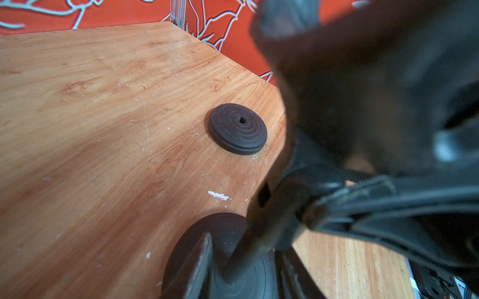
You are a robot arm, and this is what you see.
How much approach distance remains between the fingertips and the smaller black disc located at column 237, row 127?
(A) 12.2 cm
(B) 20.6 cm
B
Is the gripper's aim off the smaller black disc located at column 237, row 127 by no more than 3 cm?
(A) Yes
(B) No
A
